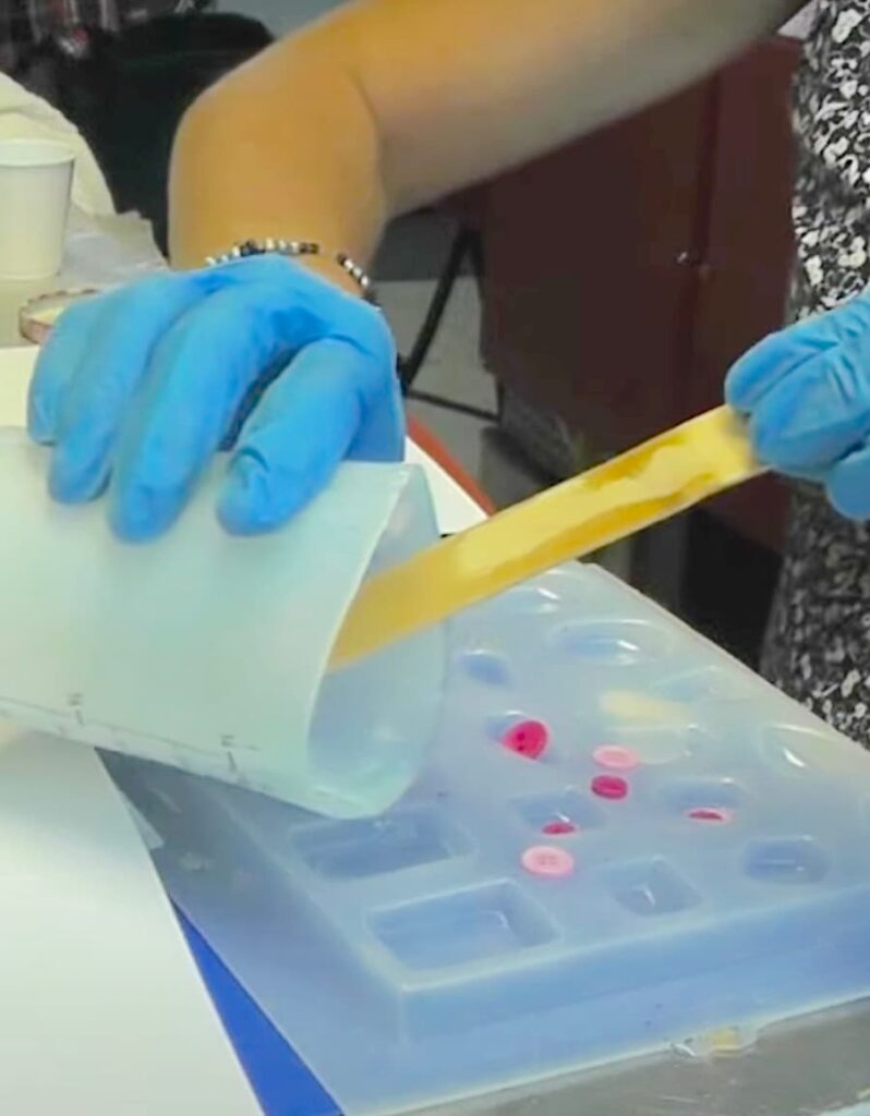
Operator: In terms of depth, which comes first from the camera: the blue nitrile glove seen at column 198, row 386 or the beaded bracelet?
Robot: Looks like the blue nitrile glove.
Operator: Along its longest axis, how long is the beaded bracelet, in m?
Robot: 0.066 meters or so.
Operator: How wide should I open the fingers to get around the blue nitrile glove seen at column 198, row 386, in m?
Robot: 0.111 meters or so.
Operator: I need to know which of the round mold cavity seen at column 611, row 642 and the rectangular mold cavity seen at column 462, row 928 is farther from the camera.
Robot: The round mold cavity is further away.
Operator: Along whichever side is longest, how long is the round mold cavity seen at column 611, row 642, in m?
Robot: It's 0.041 meters long.
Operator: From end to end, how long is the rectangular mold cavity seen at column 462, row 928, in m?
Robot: close to 0.049 meters
